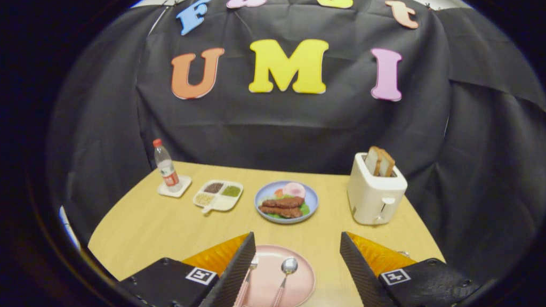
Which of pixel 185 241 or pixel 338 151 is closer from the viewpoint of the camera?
pixel 185 241

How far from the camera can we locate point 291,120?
747 millimetres

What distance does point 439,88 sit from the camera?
49.5cm

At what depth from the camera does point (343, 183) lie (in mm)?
657

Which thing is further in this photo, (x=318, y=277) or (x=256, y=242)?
(x=256, y=242)

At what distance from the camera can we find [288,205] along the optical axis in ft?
1.602

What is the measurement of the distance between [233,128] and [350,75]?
597mm

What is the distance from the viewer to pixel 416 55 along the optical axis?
473 mm

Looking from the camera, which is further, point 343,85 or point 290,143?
point 290,143

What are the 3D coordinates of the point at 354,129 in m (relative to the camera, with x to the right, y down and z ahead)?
(0.371, -0.132, 0.719)

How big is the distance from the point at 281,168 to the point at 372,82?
0.648 meters

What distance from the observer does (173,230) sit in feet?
1.346

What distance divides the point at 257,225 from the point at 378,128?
2.325ft

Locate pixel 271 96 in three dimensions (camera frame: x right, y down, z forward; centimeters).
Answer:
(-1.4, -28.3, 71.4)

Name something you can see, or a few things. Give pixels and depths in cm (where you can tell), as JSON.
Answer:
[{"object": "pink plate", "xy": [300, 284], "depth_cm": 25.7}, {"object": "table", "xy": [161, 225]}]

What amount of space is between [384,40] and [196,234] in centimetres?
115.0

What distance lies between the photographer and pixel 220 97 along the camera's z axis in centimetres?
74.1

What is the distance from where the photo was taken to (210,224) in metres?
0.455
